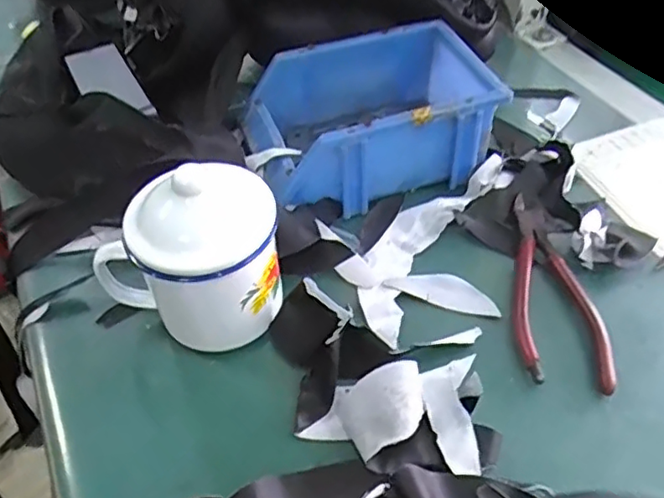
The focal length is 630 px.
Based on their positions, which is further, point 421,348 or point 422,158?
point 422,158

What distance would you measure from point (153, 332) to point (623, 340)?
29.8 centimetres

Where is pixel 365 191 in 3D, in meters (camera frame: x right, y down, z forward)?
(0.024, -0.042, 0.462)

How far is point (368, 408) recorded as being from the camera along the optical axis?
0.333 meters

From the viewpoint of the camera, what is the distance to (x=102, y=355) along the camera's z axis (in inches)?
15.59

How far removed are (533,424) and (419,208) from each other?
18.2 centimetres

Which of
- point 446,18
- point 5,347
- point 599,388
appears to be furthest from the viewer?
point 446,18

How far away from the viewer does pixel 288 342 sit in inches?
15.38

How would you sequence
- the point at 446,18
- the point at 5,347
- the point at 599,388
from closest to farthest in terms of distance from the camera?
the point at 599,388 → the point at 5,347 → the point at 446,18

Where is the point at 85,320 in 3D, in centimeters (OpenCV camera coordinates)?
(-16.5, 4.8, 41.9)

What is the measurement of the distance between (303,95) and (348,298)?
0.190 meters

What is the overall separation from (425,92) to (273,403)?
1.054ft

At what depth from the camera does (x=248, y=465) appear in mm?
337

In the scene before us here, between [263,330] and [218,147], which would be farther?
[218,147]

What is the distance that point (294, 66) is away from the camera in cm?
50.1

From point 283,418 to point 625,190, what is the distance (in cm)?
31.4

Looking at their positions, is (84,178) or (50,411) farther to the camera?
(84,178)

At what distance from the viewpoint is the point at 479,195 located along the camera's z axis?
1.538 ft

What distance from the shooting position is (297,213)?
0.440 metres

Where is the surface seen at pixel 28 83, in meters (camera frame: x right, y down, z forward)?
(-0.265, -0.144, 0.546)

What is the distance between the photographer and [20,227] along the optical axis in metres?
0.476

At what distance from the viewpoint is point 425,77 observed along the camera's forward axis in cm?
55.0

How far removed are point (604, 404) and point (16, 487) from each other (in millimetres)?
671
